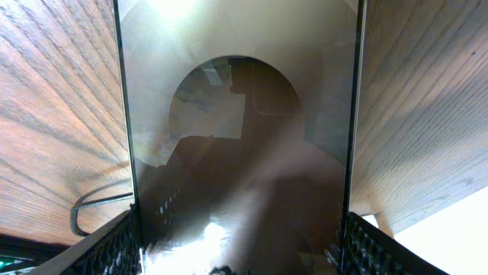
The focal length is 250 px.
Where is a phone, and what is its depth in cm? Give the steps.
Location: (241, 68)
Edge pixels: (128, 137), (353, 137)
Apparent span = 353 - 128 = 225 px
True span ≈ 8.1 cm
Depth = focal length × true span / apparent span = 250 × 8.1 / 225 = 9.0 cm
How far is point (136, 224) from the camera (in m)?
0.095
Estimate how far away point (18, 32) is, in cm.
10.2
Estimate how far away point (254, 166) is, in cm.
9.0
